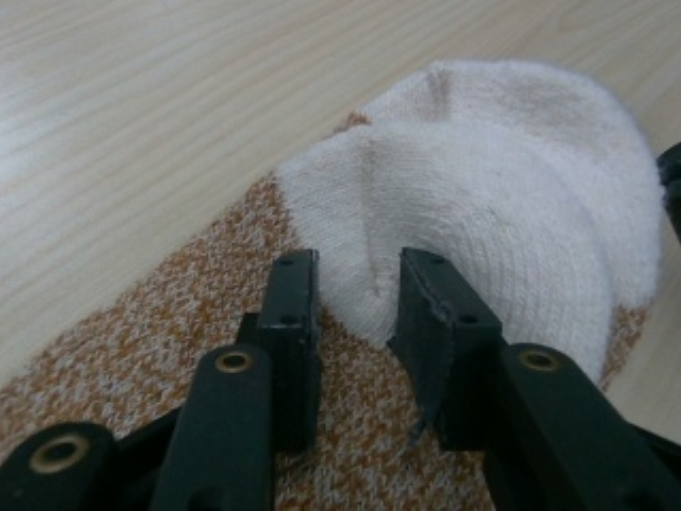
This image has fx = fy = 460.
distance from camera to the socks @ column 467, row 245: 9.1cm
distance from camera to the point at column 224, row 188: 18.6cm
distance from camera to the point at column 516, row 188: 9.3cm
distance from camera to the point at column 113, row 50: 22.0cm
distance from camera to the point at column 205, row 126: 20.1cm
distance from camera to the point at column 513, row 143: 10.1cm
